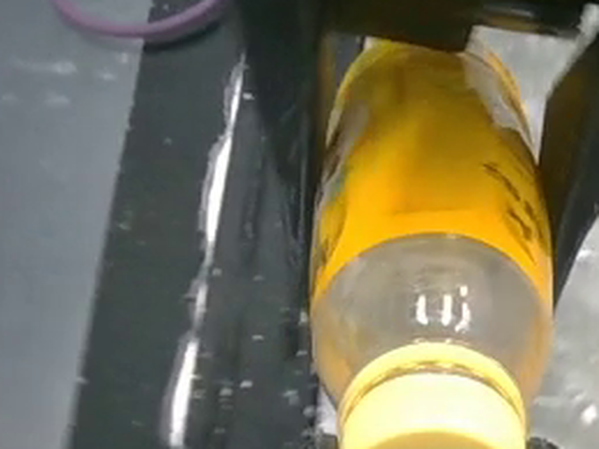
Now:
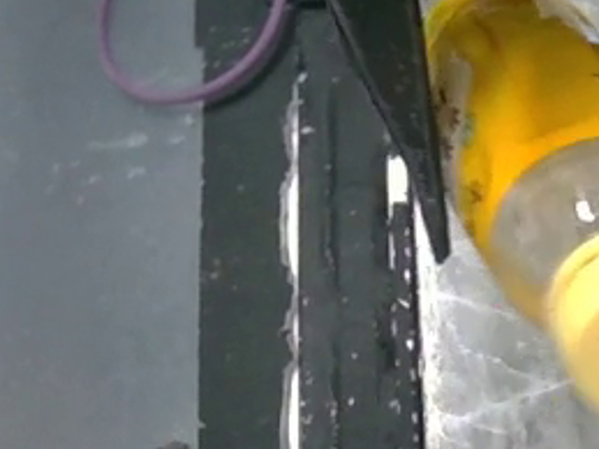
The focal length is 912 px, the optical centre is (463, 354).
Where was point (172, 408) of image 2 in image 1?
[51, 356]
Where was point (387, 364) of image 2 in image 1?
[290, 352]
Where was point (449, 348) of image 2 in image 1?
hidden
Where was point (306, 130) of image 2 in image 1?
[247, 97]
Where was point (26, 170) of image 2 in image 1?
out of view
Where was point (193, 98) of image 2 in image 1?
[134, 34]
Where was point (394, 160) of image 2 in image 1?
hidden
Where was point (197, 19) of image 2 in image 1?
out of view
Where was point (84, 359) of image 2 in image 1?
out of view
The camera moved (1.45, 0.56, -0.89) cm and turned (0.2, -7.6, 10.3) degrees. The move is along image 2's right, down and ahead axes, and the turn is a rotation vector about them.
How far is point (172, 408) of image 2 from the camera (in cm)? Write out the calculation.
Match in image 1: (51, 356)
Lens distortion: small
Without the rotation = (51, 356) rotated by (-0.2, 7.6, -10.3) degrees = (195, 419)
Parallax in x = 195 - 172 = 23 px
Pixels from centre = 195 - 463 = -268 px
Depth = (focal length * move right - pixels from centre * move ahead) / parallax = (912 * 1.45 - (-268) * (-0.89)) / 23 = (1322.4 - 238.52) / 23 = 1083.88 / 23 = 47.1 cm
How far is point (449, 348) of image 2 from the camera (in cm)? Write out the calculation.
Match in image 1: hidden, so can't triangulate
Estimated depth: about 46.9 cm
